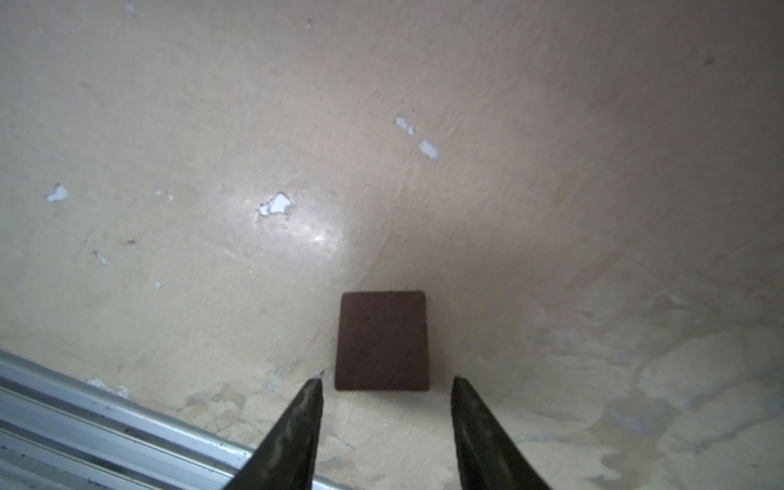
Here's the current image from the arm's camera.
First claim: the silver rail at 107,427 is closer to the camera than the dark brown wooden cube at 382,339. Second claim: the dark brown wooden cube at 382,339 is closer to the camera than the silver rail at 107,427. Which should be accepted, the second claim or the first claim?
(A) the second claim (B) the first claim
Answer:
A
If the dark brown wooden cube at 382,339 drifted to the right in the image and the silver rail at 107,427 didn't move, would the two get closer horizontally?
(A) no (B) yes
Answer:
A
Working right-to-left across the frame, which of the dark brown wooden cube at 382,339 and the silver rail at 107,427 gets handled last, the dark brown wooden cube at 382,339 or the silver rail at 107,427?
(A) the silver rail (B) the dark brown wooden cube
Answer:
A
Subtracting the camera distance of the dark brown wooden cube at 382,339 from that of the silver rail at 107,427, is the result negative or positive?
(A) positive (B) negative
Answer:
A
